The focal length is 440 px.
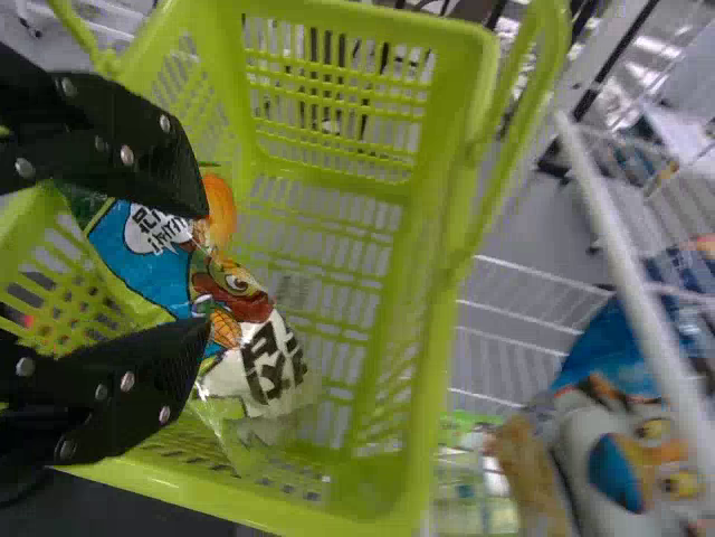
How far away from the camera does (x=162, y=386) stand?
14.0cm

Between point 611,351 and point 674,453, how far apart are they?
0.089 metres

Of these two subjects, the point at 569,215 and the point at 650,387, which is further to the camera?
the point at 569,215

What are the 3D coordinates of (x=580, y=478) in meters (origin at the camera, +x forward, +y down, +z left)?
(0.340, 0.166, -0.170)

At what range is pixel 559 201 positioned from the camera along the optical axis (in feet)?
7.018

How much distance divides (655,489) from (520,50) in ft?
0.980

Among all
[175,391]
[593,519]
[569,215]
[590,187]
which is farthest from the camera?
[569,215]

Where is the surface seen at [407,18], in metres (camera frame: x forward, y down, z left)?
(0.310, -0.176, -0.032)

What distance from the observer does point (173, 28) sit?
0.291 m

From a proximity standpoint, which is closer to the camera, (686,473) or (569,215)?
(686,473)

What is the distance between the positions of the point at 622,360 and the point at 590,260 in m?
1.792

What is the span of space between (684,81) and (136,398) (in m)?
2.811

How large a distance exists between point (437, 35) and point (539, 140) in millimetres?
116

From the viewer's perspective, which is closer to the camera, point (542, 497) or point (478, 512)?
point (542, 497)

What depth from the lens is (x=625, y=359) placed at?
0.349m

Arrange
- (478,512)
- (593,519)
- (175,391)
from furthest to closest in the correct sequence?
(478,512), (593,519), (175,391)

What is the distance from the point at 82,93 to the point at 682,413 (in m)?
0.229

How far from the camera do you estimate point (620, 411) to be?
33.9cm

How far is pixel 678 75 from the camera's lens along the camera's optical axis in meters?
2.225

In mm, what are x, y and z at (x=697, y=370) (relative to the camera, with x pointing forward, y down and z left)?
(310, 75, -238)

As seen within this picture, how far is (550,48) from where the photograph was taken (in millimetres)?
140

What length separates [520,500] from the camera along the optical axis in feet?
1.273

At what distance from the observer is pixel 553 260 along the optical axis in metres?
1.896
